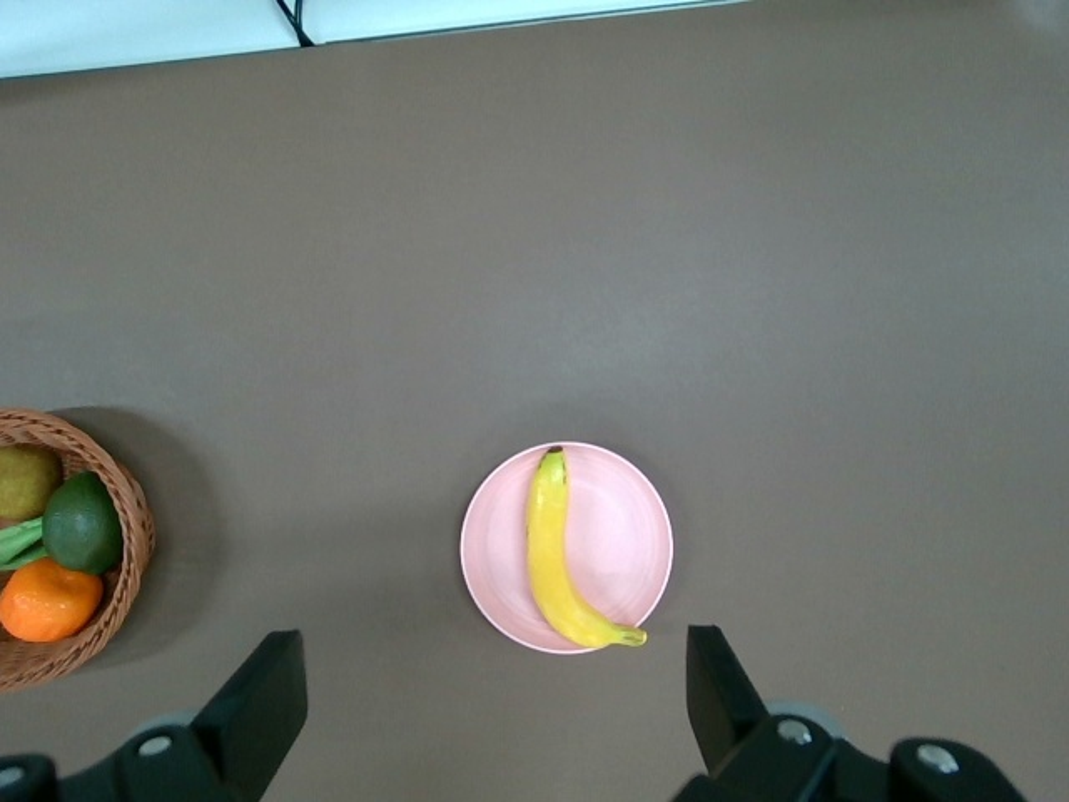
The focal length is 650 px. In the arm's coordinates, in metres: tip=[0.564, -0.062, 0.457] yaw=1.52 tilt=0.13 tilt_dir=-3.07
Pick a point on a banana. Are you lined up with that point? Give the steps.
Banana: at (558, 600)
Where the gripper would land: (531, 475)
Offset right in the image ≈ 0.024 m
Offset up in the image ≈ -0.113 m
Image right, in the arm's axes = (cos(yaw), sin(yaw)) = (cos(1.52), sin(1.52)) = (0.051, 0.999)
Image up, in the arm's axes = (-sin(yaw), cos(yaw)) = (-0.999, 0.051)
Move = offset right × image right + offset up × image up = 0.024 × (0.051, 0.999) + (-0.113) × (-0.999, 0.051) = (0.114, 0.018) m
Goal = tip + move = (0.564, -0.062) + (0.114, 0.018) = (0.678, -0.044) m
Length of the move = √(0.114² + 0.018²) = 0.115 m
Lined up (within 0.02 m)? 0.115 ≥ 0.02, so no
